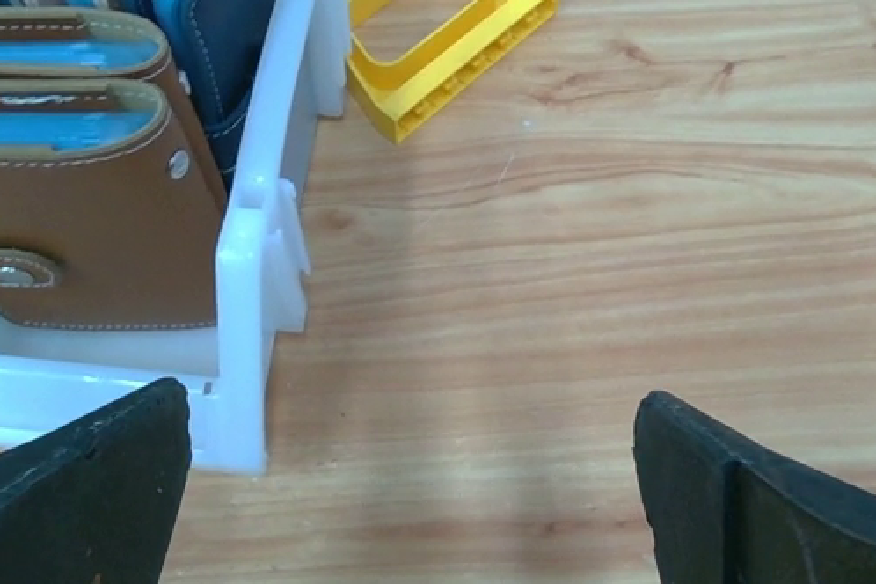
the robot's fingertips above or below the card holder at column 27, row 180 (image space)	Below.
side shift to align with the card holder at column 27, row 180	Left 3.4in.
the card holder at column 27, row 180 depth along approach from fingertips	1.8in.
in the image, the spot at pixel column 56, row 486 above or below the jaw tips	Below.
